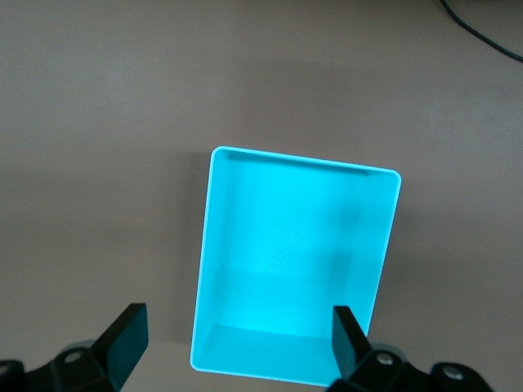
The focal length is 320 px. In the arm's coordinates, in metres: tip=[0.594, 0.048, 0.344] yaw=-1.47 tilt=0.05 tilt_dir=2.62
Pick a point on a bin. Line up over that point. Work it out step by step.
Bin: at (294, 261)
Spot straight below the gripper: (260, 202)
Error right in the picture ≈ 0.054 m
Error up in the picture ≈ -0.096 m
Picture right, in the arm's axes = (cos(yaw), sin(yaw)) = (cos(-1.47), sin(-1.47)) = (0.101, -0.995)
Picture up, in the arm's axes = (-sin(yaw), cos(yaw)) = (0.995, 0.101)
Move = error right × picture right + error up × picture up = 0.054 × (0.101, -0.995) + (-0.096) × (0.995, 0.101) = (-0.090, -0.063) m
Target = tip + move = (0.594, 0.048) + (-0.090, -0.063) = (0.504, -0.015) m
Length of the move = √((-0.090)² + (-0.063)²) = 0.110 m
Lined up before the move (within 0.02 m)? 0.110 ≥ 0.02, so no
